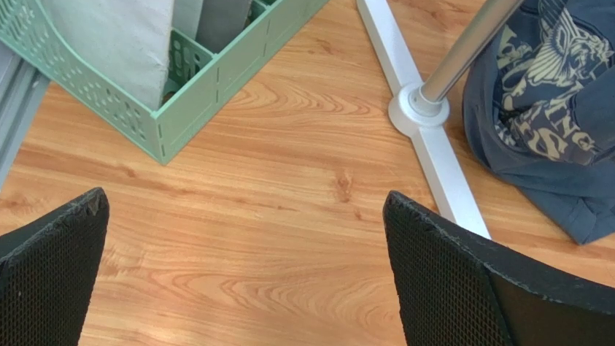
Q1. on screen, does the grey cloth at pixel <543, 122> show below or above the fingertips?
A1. Above

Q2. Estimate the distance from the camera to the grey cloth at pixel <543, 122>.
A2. 13.7 inches

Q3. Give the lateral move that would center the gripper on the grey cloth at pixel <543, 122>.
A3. Right by 8.6 inches

